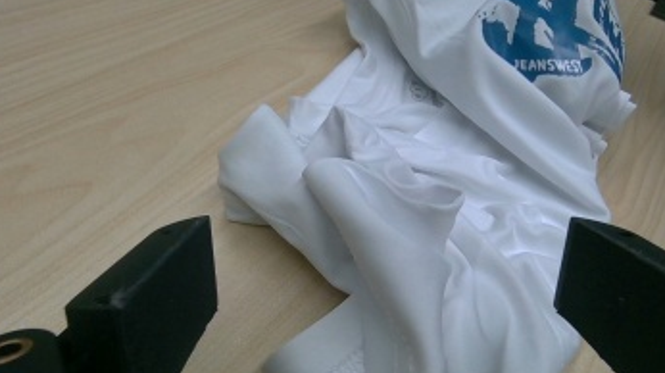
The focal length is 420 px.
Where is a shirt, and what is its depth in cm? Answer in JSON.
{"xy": [443, 200], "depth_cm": 10.8}
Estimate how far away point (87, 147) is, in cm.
16.0
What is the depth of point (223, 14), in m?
0.24
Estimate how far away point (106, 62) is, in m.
0.19
